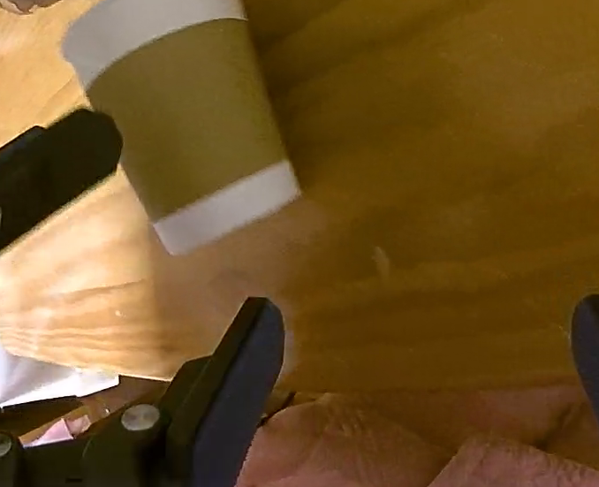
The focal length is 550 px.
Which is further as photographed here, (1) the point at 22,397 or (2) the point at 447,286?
(1) the point at 22,397

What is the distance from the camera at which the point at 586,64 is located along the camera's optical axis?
0.420ft

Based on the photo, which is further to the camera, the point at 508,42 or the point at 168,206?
the point at 168,206

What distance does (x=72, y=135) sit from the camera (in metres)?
0.121

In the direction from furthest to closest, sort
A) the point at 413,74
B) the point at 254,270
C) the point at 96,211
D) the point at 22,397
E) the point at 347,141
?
the point at 22,397 → the point at 96,211 → the point at 254,270 → the point at 347,141 → the point at 413,74

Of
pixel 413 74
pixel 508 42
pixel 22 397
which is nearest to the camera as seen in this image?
pixel 508 42

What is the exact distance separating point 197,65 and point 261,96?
2.6cm

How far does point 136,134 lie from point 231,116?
1.22 inches

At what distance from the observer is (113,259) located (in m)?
0.316

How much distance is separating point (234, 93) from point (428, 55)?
62mm

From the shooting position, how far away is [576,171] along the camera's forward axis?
0.455 ft

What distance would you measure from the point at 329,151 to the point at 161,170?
2.40 inches

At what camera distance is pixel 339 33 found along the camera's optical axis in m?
0.177

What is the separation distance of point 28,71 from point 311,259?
0.908ft

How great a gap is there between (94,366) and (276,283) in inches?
9.01

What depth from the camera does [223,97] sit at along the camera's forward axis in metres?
0.163

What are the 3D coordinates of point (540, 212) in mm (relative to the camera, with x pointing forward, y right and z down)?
(149, 70, -8)

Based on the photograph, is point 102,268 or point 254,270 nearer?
point 254,270

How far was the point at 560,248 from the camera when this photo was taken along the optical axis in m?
0.148

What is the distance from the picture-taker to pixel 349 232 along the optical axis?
197mm

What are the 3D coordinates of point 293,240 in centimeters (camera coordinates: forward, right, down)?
(21.6, -0.2, -0.1)

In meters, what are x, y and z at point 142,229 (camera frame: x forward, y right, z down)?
(0.285, -0.085, -0.005)

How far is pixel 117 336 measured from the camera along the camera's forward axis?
0.342 metres
